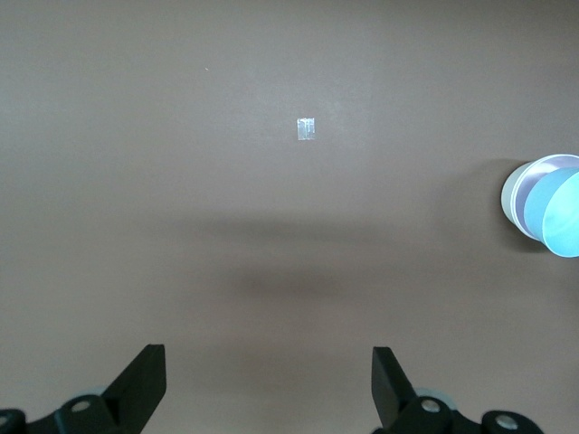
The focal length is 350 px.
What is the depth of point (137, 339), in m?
0.570
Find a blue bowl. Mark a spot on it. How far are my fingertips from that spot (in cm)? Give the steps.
Where the fingertips would meet: pixel (270, 353), depth: about 16.4 cm
Blue bowl: pixel (552, 205), depth: about 41.0 cm
Ahead = object depth - fingertip depth = 41.0 - 16.4 = 24.6 cm
Right of the fingertips: about 31.7 cm
Down from the fingertips: about -8.0 cm
Total distance = sqrt(ahead^2 + right^2 + down^2) = sqrt(24.6^2 + 31.7^2 + (-8.0)^2) = 40.9 cm
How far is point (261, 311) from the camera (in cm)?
55.6
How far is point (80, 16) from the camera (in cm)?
47.9
